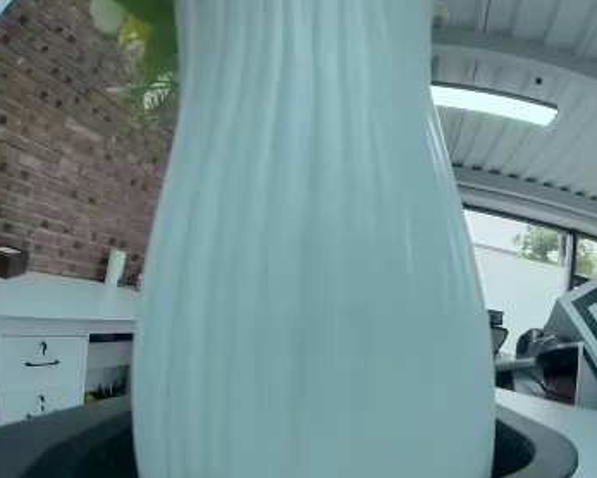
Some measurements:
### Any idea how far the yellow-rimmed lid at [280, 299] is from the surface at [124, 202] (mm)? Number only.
no yellow-rimmed lid in view

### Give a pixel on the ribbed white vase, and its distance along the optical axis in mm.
[312, 282], 52 mm

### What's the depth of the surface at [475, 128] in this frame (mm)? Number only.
2296

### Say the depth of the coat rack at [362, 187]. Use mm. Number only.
not found

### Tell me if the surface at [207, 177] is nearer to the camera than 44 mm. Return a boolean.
false

